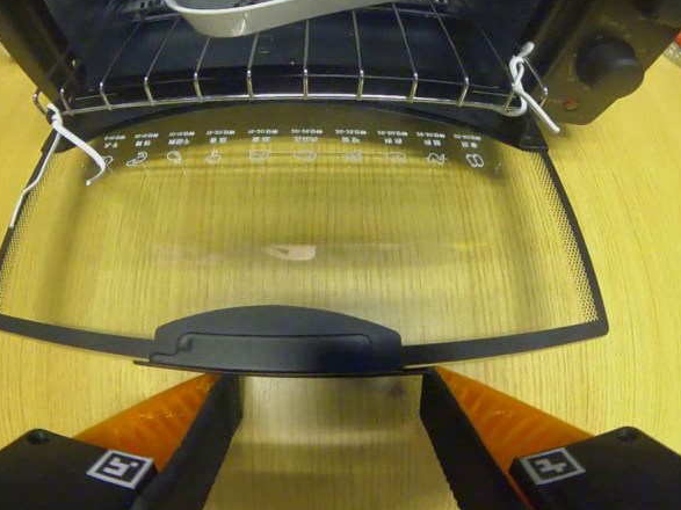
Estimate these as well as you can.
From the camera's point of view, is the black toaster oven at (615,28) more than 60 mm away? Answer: Yep
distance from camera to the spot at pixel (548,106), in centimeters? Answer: Around 18.0 cm
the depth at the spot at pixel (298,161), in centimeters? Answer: Around 19.9 cm
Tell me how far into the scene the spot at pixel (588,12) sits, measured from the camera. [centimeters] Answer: Around 10.7 cm
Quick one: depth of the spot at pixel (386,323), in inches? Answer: Around 6.5 in
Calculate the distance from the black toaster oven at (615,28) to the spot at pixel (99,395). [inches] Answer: Around 13.2 in
